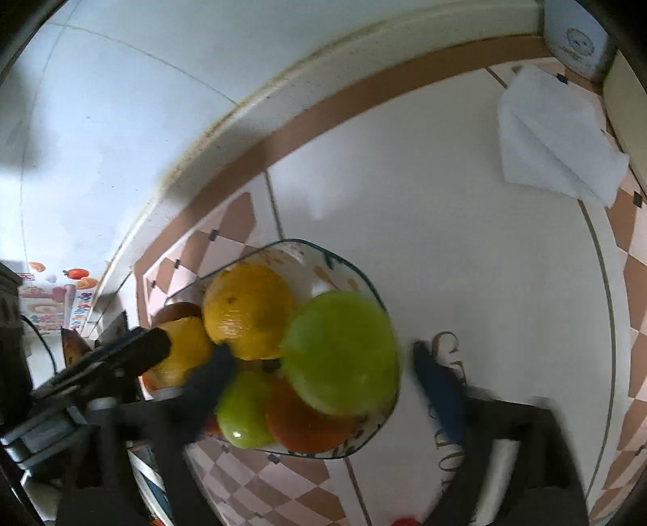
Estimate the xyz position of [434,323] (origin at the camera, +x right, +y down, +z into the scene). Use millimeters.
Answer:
(71, 30, 143)

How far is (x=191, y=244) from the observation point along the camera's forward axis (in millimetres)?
266

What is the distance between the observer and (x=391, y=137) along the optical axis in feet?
0.525

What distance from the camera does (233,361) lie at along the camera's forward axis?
10.1 centimetres

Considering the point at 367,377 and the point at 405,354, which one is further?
the point at 405,354

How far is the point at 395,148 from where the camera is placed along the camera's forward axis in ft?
0.521

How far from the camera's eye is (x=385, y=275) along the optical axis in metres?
0.160

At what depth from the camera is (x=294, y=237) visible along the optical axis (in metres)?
0.195

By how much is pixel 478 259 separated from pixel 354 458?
17.4 centimetres

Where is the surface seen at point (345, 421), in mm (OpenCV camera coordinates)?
(14, 82, 123)

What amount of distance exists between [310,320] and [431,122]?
160 millimetres

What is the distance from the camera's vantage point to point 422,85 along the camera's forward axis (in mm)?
146

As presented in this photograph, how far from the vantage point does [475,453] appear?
0.155ft

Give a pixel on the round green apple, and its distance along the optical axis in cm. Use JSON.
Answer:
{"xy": [342, 352], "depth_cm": 10.2}

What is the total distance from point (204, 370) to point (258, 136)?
0.702 ft

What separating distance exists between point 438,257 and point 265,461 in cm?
25.2

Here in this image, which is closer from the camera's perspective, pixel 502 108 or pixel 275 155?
pixel 502 108
